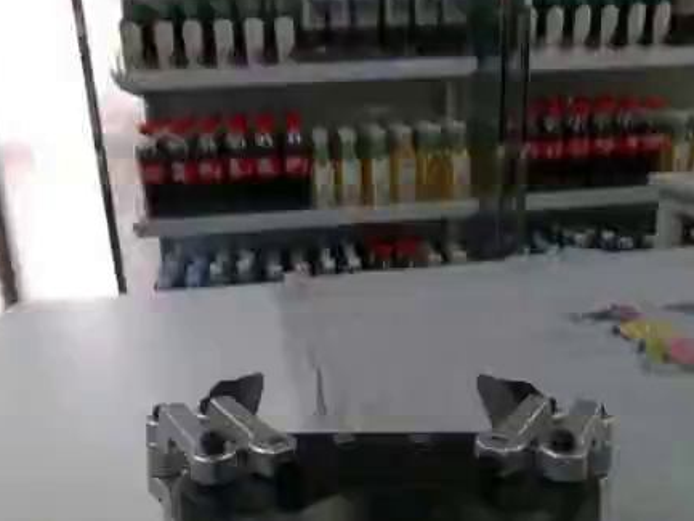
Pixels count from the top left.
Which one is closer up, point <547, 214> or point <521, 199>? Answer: point <521, 199>
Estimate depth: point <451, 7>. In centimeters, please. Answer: ~133 cm
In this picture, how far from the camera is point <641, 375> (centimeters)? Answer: ~39 cm
